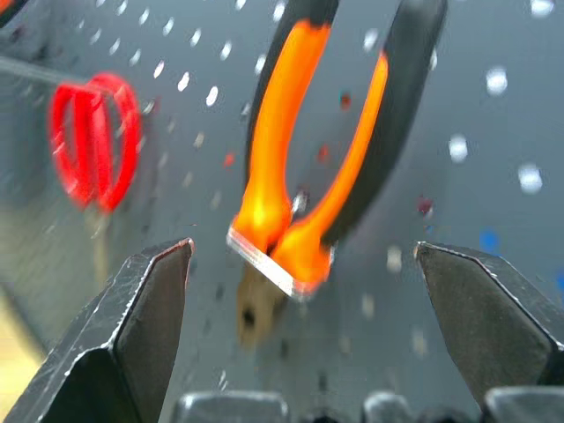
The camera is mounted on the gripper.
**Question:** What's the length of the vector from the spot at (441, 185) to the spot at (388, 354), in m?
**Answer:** ~0.069 metres

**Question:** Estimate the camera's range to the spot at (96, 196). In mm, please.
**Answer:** ~228 millimetres

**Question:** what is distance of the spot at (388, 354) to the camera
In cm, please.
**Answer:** ~13.6 centimetres

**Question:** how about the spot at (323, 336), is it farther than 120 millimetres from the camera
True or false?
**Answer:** True

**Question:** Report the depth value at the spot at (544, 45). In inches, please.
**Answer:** ~4.2 inches

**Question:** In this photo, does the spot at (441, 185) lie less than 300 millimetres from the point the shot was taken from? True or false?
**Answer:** True

